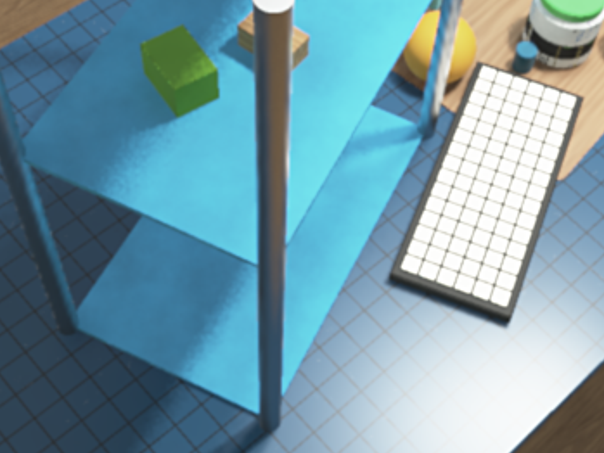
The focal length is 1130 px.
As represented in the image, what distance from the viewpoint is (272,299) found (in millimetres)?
835

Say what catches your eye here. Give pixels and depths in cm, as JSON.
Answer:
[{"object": "jar", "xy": [566, 16], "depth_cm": 121.7}]

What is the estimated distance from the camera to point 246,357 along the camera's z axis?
1.103m

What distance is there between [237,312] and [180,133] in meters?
0.297

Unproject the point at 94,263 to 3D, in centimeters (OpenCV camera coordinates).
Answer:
(-20.7, 3.6, 115.6)

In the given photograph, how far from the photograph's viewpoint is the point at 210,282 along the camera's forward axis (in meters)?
1.142

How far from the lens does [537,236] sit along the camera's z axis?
45.89 inches

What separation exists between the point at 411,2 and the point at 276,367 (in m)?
0.327

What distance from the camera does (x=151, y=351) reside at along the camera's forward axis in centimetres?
110.4

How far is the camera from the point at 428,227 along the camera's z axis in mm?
1167

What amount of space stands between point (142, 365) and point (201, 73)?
0.357 metres

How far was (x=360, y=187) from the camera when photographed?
3.942 ft

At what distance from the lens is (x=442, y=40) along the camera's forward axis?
1.093m

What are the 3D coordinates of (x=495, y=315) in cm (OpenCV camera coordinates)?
(19.4, 8.9, 112.5)
